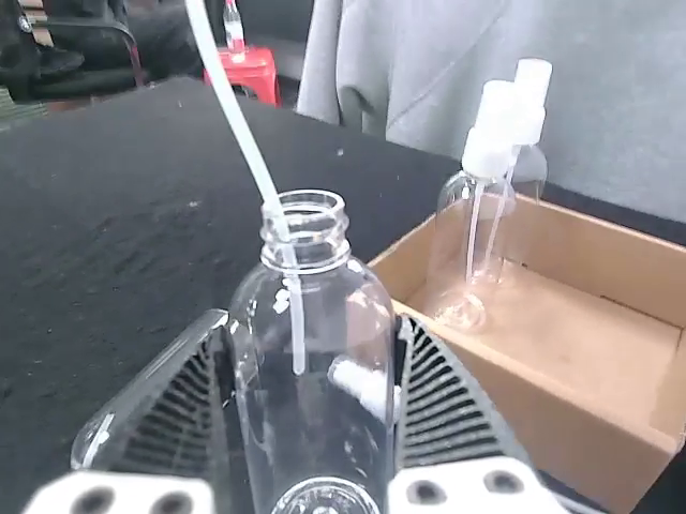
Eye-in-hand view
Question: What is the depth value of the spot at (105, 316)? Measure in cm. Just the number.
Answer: 32

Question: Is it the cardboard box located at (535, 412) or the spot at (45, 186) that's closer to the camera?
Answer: cardboard box located at (535, 412)

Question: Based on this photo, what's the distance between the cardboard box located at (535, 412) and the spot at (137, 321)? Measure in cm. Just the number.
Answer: 24

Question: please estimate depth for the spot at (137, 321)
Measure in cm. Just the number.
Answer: 32

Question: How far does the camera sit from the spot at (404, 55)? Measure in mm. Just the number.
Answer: 616

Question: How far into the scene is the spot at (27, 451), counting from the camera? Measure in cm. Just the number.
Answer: 24

